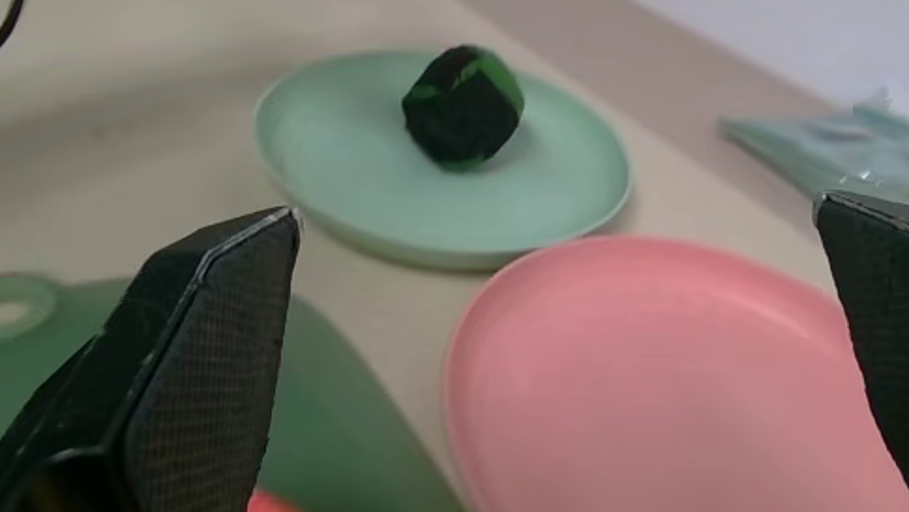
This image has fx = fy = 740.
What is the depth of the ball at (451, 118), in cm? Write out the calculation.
Real size ~ 6.2 cm
Opposite edges: (421, 149), (504, 66)
Size in the image = sqrt((504 - 421)**2 + (149 - 66)**2) = 117 px
Depth = focal length * real size / size in the image = 740 * 6.2 / 117 = 39.2 cm
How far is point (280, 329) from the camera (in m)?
0.093
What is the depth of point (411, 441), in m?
0.247
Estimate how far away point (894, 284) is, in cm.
8.2
